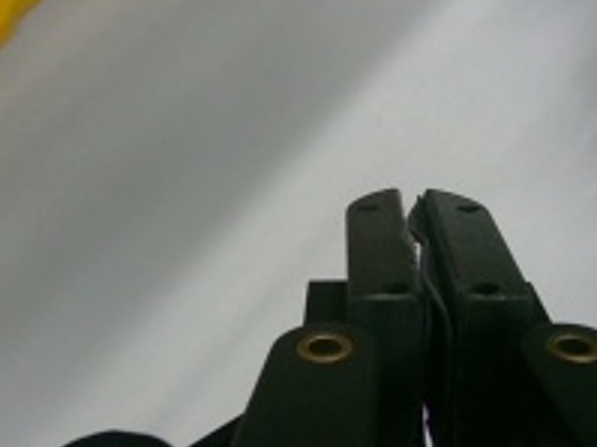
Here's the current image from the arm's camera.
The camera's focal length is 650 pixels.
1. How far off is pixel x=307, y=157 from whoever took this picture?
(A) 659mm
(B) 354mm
B
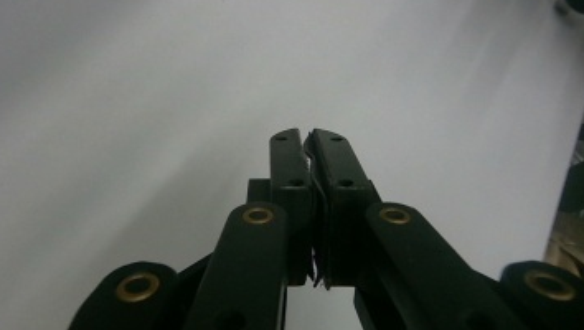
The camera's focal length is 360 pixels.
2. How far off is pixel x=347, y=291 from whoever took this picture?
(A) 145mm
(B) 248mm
A
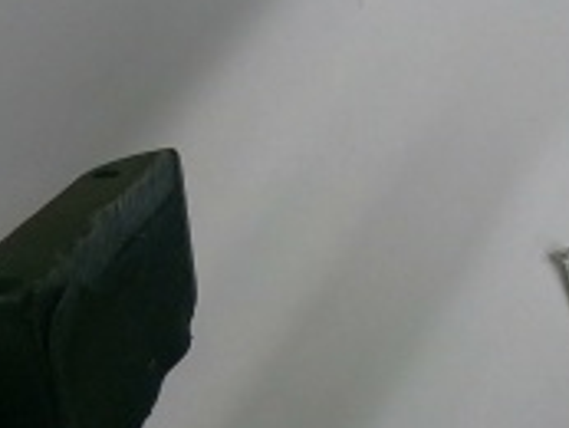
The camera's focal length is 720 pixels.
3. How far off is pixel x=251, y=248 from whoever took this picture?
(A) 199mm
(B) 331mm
A
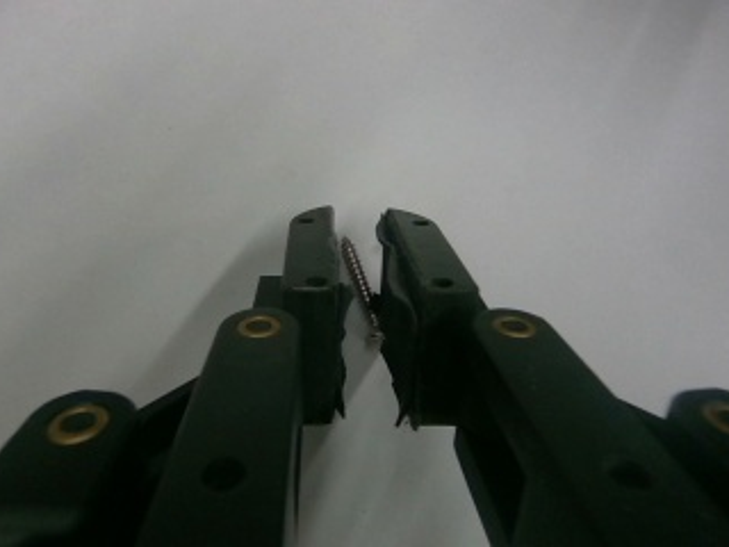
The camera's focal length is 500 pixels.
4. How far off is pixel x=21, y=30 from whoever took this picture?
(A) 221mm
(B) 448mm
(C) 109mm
C
